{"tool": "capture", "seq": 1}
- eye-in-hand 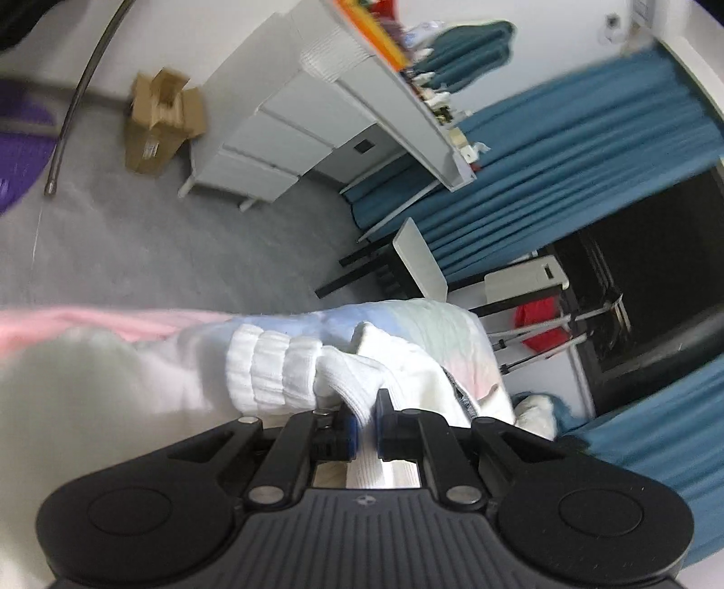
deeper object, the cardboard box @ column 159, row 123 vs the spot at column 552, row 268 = The spot at column 552, row 268.
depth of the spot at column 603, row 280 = 1.61 metres.
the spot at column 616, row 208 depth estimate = 1.40 metres.
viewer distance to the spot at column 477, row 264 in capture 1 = 1.80 metres.
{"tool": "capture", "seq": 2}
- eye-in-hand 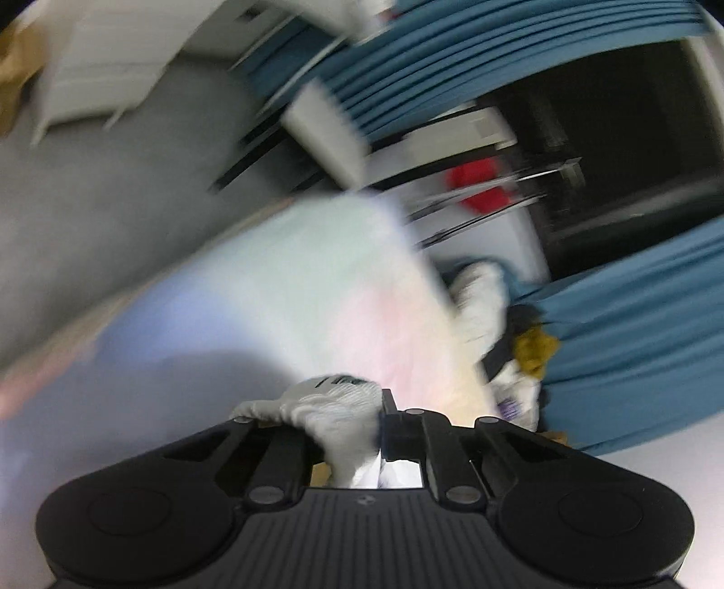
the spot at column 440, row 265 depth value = 1.79 metres.
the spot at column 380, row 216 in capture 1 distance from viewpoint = 2.02 metres.
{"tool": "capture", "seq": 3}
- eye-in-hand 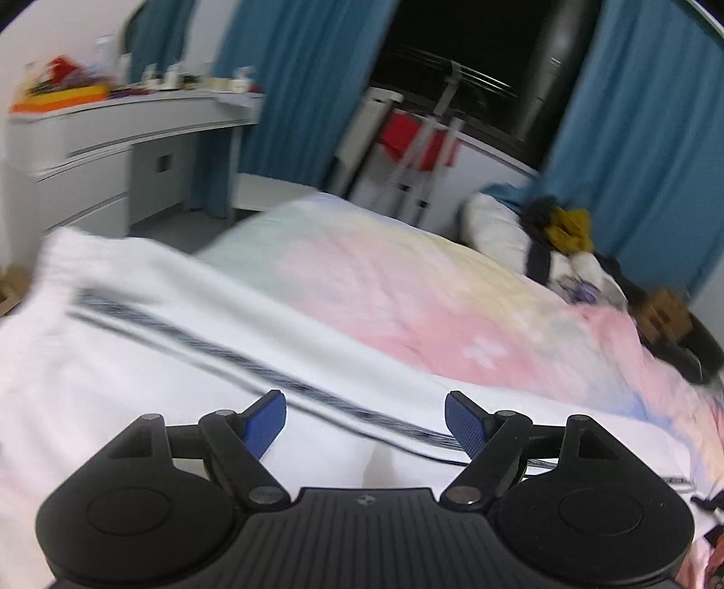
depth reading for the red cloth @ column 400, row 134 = 1.40 metres.
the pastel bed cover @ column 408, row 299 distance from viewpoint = 0.56 metres.
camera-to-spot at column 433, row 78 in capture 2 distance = 1.30 metres.
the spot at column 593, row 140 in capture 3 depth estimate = 1.24 metres.
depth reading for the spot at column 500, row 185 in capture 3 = 1.47 metres.
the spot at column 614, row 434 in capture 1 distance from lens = 1.35 metres.
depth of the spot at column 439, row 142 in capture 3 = 1.42 metres.
